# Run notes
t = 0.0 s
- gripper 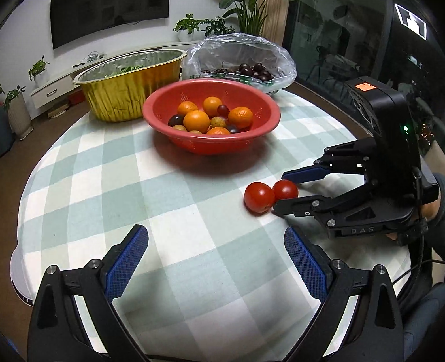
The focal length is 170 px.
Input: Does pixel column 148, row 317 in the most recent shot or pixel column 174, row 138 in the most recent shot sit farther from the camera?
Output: pixel column 174, row 138 in the most recent shot
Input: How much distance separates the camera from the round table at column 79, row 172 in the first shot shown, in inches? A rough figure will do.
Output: 7
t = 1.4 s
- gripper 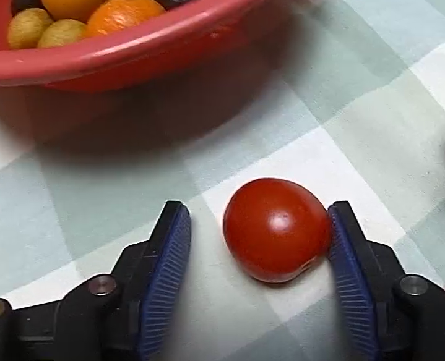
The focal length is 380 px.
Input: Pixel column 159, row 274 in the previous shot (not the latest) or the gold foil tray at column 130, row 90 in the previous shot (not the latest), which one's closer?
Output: pixel column 159, row 274 in the previous shot (not the latest)
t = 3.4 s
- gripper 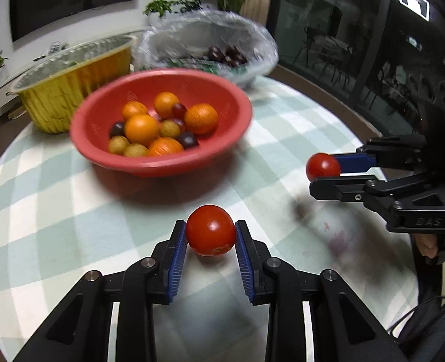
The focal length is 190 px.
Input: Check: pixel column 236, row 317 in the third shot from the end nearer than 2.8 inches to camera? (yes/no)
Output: No
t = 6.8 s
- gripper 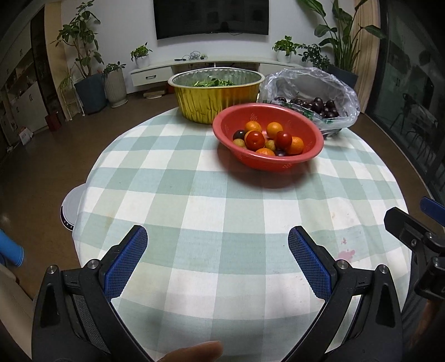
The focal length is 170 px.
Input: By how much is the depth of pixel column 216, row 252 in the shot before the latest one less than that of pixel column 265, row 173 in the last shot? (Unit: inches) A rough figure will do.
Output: 6
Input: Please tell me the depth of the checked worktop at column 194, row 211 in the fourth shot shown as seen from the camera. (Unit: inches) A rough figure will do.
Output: 9
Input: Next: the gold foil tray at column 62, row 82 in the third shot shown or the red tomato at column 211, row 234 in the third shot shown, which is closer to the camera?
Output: red tomato
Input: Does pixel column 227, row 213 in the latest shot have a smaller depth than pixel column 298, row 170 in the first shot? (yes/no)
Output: No
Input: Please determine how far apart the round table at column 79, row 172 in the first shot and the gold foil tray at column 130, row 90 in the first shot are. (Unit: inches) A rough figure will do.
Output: 6
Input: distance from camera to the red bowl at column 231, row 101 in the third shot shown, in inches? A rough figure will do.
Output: 8
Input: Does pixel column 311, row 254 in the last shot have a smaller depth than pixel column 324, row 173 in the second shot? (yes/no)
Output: Yes
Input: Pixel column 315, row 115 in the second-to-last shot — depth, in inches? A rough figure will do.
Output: 13
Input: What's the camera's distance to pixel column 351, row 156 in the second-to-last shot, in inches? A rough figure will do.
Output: 5
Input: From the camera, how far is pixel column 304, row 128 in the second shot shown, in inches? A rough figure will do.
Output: 6
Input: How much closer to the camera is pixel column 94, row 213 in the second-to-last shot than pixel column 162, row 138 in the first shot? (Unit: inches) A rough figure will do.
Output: 4
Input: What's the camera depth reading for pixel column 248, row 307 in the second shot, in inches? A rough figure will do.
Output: 5
